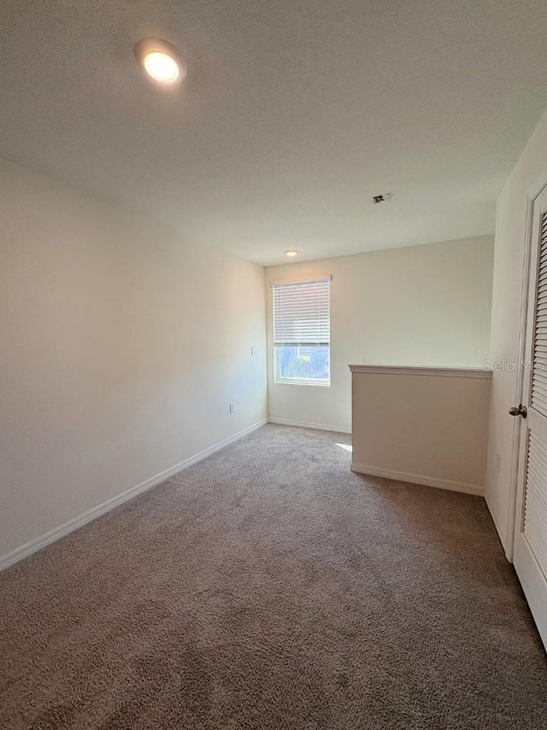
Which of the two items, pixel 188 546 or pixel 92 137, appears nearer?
pixel 92 137

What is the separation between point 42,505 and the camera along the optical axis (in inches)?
79.2

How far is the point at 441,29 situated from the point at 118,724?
2.77 metres

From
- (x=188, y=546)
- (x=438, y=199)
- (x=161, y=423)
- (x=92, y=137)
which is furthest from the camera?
(x=161, y=423)

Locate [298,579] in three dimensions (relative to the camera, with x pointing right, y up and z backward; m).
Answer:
(0.14, -1.22, -1.69)

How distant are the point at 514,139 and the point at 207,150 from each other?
5.75 feet

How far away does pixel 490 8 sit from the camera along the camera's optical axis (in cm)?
100

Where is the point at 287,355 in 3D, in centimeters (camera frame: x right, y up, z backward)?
(22, 15, -466)

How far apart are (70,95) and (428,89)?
161 cm

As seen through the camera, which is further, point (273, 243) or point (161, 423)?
point (273, 243)

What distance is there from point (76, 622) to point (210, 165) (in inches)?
104

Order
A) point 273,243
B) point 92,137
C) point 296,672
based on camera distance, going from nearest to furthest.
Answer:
point 296,672 → point 92,137 → point 273,243

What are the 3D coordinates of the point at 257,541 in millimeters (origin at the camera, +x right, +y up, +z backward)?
(-107, -1194, -2006)

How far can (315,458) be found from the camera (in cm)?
334

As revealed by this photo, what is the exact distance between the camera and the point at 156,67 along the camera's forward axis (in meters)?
1.18

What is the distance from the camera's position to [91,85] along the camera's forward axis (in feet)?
4.24

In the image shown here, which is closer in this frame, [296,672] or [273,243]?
[296,672]

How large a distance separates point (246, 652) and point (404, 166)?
111 inches

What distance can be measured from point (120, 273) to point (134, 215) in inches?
21.6

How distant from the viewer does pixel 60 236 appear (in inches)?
81.4

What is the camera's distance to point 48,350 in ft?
6.63

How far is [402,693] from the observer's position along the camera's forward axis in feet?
3.75

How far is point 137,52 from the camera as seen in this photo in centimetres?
114
